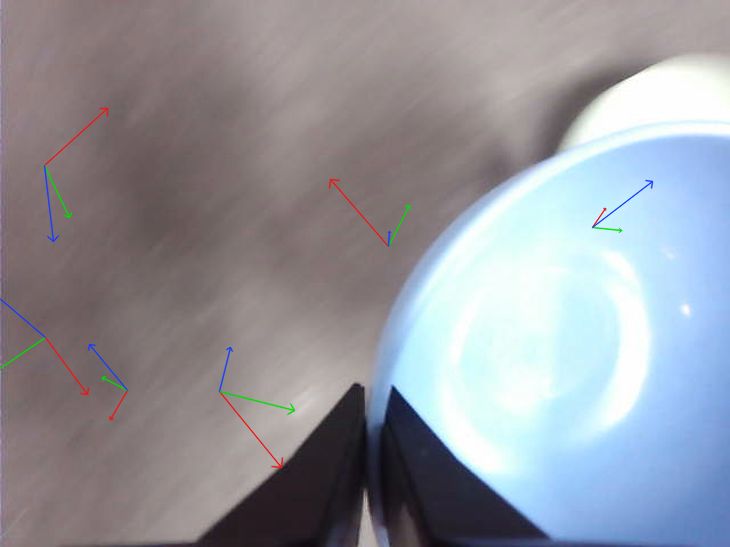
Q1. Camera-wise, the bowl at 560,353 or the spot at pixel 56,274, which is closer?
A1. bowl at 560,353

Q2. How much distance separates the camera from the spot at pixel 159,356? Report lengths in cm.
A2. 22.8

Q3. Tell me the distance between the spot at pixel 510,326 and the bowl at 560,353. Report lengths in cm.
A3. 1.8

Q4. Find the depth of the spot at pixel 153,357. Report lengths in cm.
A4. 22.7

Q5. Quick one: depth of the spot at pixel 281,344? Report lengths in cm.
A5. 24.0

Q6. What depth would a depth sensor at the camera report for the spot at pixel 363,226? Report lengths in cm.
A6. 26.0

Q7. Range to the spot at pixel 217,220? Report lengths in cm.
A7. 24.2

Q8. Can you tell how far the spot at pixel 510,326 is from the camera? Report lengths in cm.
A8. 15.2

